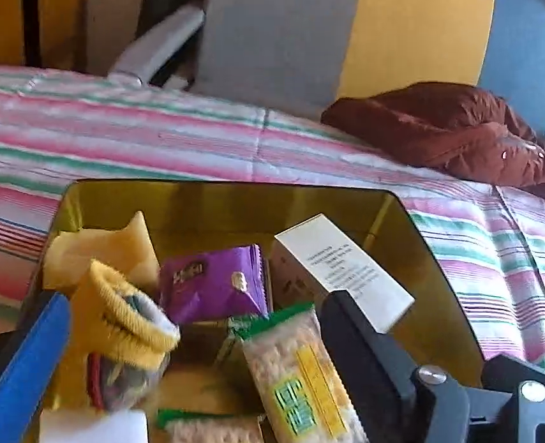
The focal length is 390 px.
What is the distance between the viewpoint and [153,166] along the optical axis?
1.237 feet

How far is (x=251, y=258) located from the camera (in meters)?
0.24

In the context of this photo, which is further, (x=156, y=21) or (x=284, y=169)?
(x=156, y=21)

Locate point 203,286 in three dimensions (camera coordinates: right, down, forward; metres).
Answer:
(-0.038, 0.037, 0.218)

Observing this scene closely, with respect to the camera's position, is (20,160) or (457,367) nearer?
(457,367)

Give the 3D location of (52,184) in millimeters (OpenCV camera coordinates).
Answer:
(-206, -32, 325)

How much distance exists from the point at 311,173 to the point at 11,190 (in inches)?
12.07

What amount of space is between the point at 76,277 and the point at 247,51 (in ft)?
2.86

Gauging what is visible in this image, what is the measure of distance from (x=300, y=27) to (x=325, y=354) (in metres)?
0.88

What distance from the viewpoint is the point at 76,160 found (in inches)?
14.10

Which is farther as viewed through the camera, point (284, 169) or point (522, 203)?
point (522, 203)

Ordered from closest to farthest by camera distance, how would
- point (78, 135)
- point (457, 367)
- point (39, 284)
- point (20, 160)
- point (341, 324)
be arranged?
1. point (341, 324)
2. point (39, 284)
3. point (457, 367)
4. point (20, 160)
5. point (78, 135)

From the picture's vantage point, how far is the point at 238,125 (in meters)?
0.47

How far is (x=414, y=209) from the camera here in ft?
1.36

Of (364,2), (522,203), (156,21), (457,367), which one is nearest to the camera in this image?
(457,367)

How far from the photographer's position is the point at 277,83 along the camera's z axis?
0.97 m

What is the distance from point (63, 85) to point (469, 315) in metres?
0.56

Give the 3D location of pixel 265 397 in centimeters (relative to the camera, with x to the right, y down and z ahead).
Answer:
(0.0, 9.5, 19.8)

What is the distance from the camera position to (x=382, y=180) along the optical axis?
1.451ft

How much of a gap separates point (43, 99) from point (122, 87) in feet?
0.37

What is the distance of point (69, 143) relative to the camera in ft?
1.23

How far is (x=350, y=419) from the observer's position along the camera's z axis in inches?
8.17

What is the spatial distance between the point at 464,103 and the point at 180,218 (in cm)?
48.8
